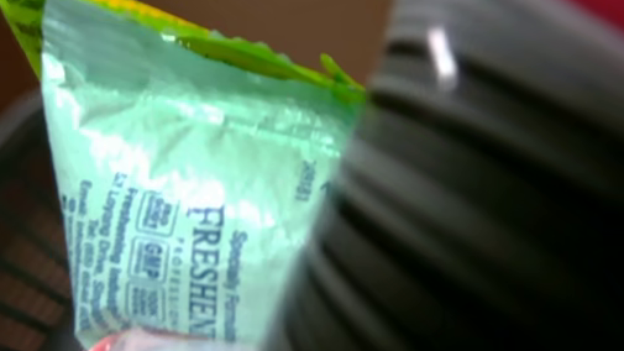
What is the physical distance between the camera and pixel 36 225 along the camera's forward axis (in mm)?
464

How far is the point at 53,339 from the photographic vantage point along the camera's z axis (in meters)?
0.50

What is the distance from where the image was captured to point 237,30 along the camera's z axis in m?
0.59

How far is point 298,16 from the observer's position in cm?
54.4

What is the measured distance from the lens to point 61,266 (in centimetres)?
50.2

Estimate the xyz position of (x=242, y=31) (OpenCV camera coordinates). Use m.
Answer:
(-0.105, -0.217, 0.593)

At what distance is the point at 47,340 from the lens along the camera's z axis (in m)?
0.50

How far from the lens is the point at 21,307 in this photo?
0.46m

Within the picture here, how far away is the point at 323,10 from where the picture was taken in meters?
0.53

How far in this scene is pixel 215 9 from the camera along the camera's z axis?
573 millimetres
